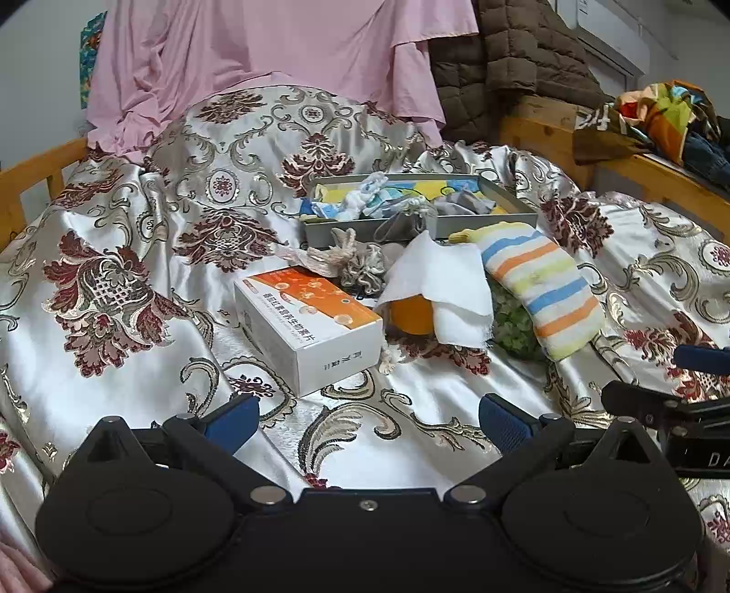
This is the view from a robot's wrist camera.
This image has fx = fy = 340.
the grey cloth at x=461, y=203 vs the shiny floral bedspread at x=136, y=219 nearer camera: The shiny floral bedspread
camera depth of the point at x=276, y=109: 65.9 centimetres
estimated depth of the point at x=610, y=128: 47.9 centimetres
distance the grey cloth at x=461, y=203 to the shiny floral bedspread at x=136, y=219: 45.3 centimetres
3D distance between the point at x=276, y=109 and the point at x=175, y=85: 47.7 centimetres
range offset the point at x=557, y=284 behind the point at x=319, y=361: 3.6 centimetres
